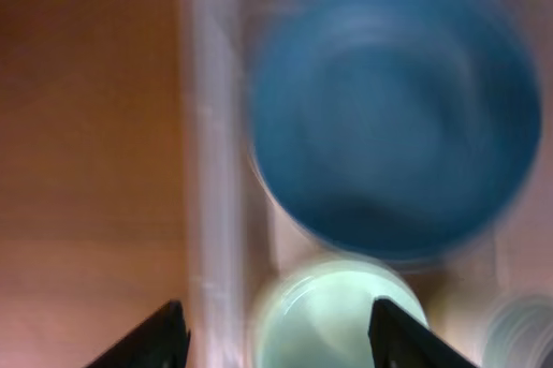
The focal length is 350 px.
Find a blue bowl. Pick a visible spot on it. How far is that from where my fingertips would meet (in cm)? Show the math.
Where the fingertips would meet: at (279, 317), depth ≈ 9.5 cm
Blue bowl: at (396, 103), depth ≈ 28.9 cm
Ahead = object depth − fingertip depth = 28.9 − 9.5 = 19.4 cm
Right of the fingertips ≈ 9.6 cm
Down from the fingertips ≈ -10.9 cm
Distance = √(ahead² + right² + down²) = √(19.4² + 9.6² + (-10.9)²) = 24.2 cm
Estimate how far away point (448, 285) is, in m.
0.31
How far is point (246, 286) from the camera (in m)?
0.30
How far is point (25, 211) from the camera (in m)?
0.28
